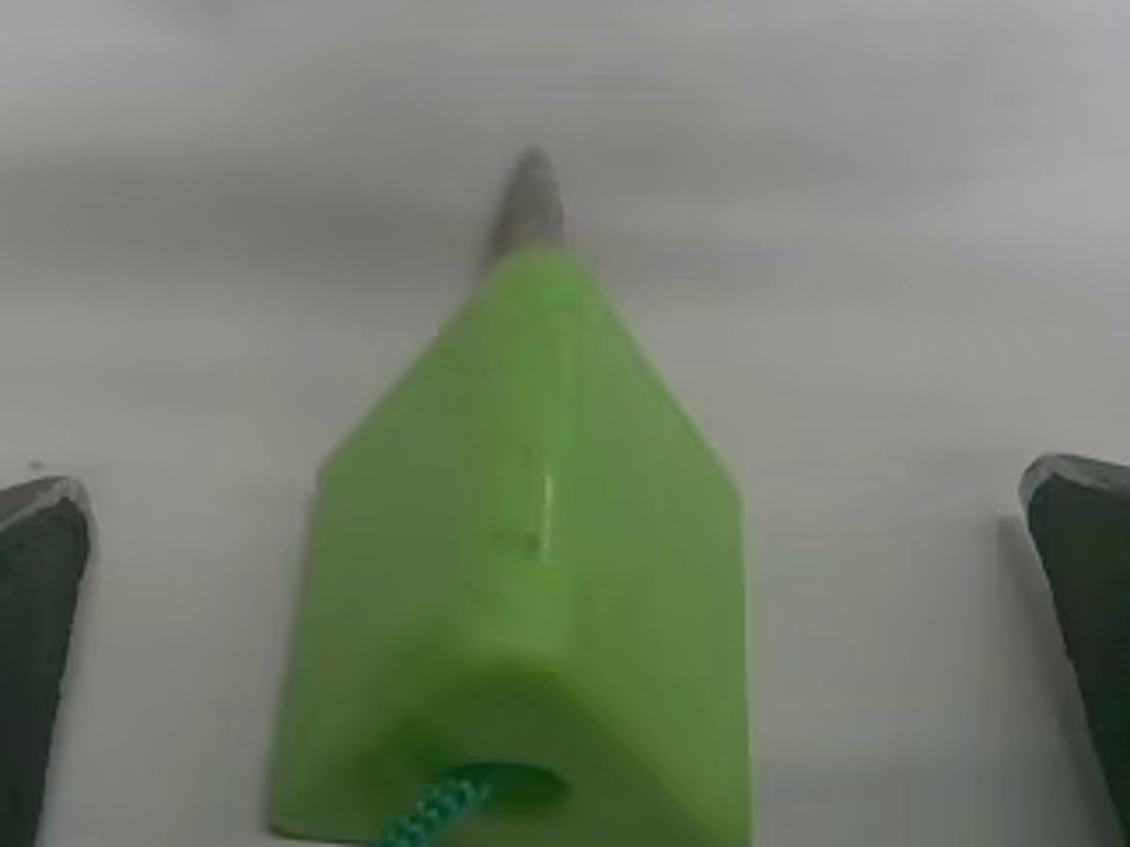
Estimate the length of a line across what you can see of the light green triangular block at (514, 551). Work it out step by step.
Physical size: about 3.0 cm
Edges: (309, 533), (738, 571)
Apparent size = sqrt((738 - 309)^2 + (571 - 533)^2) = 431 px
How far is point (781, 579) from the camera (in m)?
0.10
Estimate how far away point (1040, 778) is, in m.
0.09
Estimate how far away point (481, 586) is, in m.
0.07
